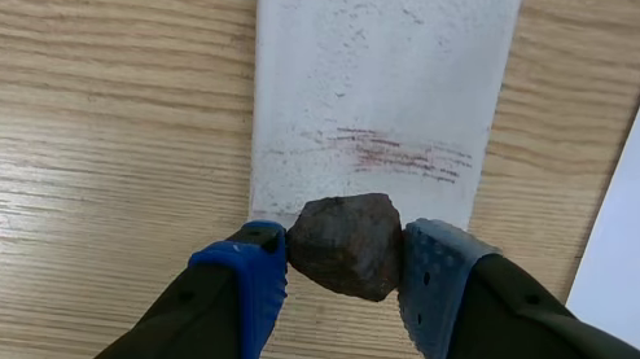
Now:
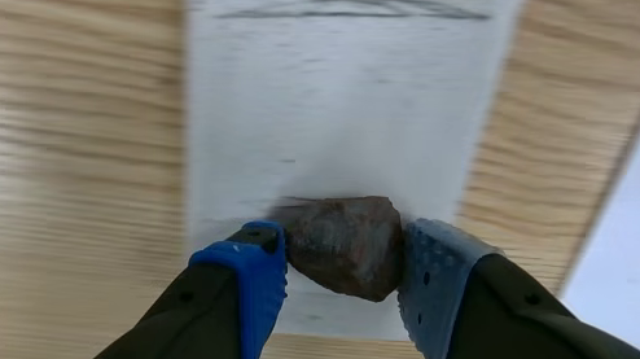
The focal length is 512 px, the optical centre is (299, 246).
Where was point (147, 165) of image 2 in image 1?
[219, 112]
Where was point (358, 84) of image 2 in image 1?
[398, 30]
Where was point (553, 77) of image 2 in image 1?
[569, 21]
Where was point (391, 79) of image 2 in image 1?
[426, 25]
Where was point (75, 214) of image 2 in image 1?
[157, 159]
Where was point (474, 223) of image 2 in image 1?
[506, 162]
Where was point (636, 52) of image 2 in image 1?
out of view
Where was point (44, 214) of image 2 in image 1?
[132, 159]
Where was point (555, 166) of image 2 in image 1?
[576, 105]
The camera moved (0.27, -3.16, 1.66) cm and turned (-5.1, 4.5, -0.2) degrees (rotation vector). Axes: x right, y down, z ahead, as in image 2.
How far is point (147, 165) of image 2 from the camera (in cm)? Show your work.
In image 1: (219, 112)
Lens distortion: small
With the camera's turn undone = (219, 112) rotated by (5.1, -4.5, 0.2) degrees = (175, 59)
Disparity in y = 59 - 165 = -106 px
Pixels from centre = 59 - 246 = -187 px
Depth = (focal length · move down - pixels from centre · move ahead) / disparity = (512 · (-3.16) - (-187) · 1.66) / (-106) = (-1617.92 - (-310.42)) / (-106) = -1307.5 / (-106) = 12.3 cm
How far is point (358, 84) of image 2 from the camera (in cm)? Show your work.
In image 1: (398, 30)
Lens distortion: small
With the camera's turn undone = (398, 30) rotated by (5.1, -4.5, 0.2) degrees = (361, -23)
Disparity in y = -23 - 84 = -107 px
Pixels from centre = -23 - 246 = -269 px
Depth = (focal length · move down - pixels from centre · move ahead) / disparity = (512 · (-3.16) - (-269) · 1.66) / (-107) = (-1617.92 - (-446.54)) / (-107) = -1171.38 / (-107) = 10.9 cm
